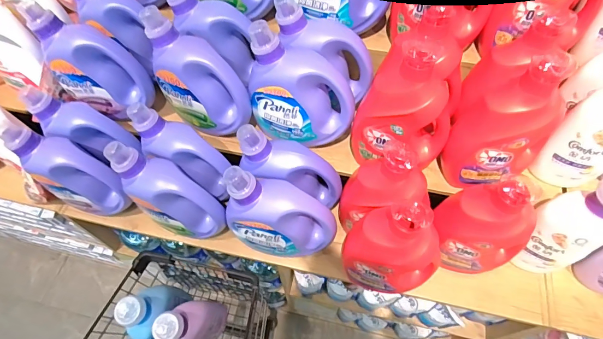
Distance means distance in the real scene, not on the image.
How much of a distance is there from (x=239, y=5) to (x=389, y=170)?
0.538 m

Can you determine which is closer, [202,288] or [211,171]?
[211,171]

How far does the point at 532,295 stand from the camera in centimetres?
83.3

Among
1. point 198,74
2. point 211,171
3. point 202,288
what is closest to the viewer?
point 198,74

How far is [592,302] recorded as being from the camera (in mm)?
820

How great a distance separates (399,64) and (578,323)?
71.1 centimetres

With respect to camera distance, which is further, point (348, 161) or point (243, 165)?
point (348, 161)

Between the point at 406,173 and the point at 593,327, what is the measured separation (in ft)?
1.926

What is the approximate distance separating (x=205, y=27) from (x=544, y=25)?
68.4 centimetres

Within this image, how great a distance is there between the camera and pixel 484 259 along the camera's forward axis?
2.575ft

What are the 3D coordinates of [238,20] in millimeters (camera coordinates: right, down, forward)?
(-148, -349, 852)

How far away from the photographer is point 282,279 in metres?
1.031

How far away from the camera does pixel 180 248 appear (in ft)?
3.705

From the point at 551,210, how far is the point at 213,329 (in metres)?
0.840

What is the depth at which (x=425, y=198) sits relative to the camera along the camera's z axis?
0.731 metres

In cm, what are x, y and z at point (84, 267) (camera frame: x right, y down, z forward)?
(-105.5, 47.8, 176.8)

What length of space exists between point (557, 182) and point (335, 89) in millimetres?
542

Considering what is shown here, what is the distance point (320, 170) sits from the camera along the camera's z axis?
0.789m

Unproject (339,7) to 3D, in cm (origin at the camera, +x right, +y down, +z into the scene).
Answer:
(8.4, -35.7, 80.0)

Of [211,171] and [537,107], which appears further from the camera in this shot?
[211,171]

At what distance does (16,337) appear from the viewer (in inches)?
64.82

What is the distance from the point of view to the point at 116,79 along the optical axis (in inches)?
34.45

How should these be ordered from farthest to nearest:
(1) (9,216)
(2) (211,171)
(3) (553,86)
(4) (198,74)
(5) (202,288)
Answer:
1. (1) (9,216)
2. (5) (202,288)
3. (2) (211,171)
4. (4) (198,74)
5. (3) (553,86)
